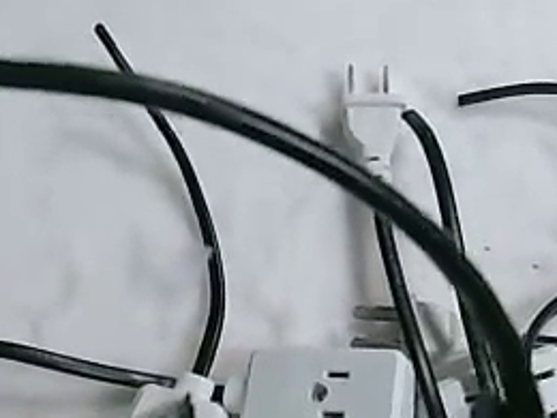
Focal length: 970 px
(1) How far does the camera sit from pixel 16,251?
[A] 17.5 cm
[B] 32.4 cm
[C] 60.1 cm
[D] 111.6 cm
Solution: [B]
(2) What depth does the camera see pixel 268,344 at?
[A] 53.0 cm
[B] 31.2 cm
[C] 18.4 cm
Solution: [B]
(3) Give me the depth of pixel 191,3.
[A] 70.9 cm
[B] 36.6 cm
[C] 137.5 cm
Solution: [B]
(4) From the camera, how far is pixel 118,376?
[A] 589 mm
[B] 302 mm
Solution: [B]
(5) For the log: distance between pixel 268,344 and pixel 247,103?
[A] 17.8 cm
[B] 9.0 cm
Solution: [B]
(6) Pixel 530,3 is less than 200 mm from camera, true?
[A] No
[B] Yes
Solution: [A]
